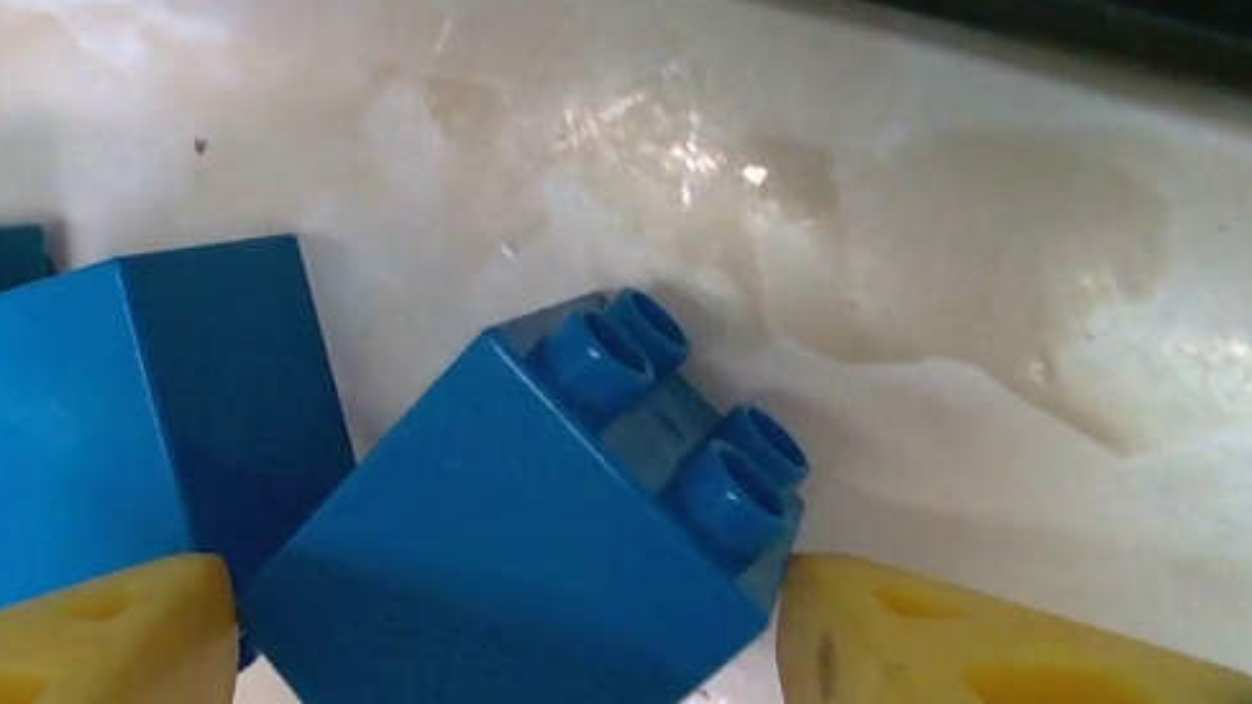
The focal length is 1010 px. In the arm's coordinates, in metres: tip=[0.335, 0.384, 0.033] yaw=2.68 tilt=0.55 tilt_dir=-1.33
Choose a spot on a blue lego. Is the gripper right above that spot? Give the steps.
Blue lego: at (556, 546)
Going straight down, the gripper lands at: (509, 603)
Gap right in the image ~ 0.009 m
Gap up in the image ~ 0.010 m
Image right, in the arm's axes = (cos(yaw), sin(yaw)) = (cos(2.68), sin(2.68)) = (-0.895, 0.445)
Image up, in the arm's axes = (-sin(yaw), cos(yaw)) = (-0.445, -0.895)
Move = gap right * image right + gap up * image up = 0.009 * (-0.895, 0.445) + 0.010 * (-0.445, -0.895) = (-0.013, -0.005) m
New position = tip + move = (0.335, 0.384) + (-0.013, -0.005) = (0.322, 0.379) m
Length of the move = sqrt((-0.013)**2 + (-0.005)**2) = 0.014 m
Lined up (within 0.02 m)? 0.014 < 0.02, so yes
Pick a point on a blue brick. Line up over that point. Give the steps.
Blue brick: at (129, 410)
Going straight down, the gripper lands at: (509, 603)
Gap right in the image ~ -0.034 m
Gap up in the image ~ 0.018 m
Image right, in the arm's axes = (cos(yaw), sin(yaw)) = (cos(2.68), sin(2.68)) = (-0.895, 0.445)
Image up, in the arm's axes = (-sin(yaw), cos(yaw)) = (-0.445, -0.895)
Move = gap right * image right + gap up * image up = -0.034 * (-0.895, 0.445) + 0.018 * (-0.445, -0.895) = (0.022, -0.031) m
New position = tip + move = (0.335, 0.384) + (0.022, -0.031) = (0.357, 0.353) m
Length of the move = sqrt(0.022**2 + (-0.031)**2) = 0.038 m
Lined up before the move (within 0.02 m)? 0.038 >= 0.02, so no
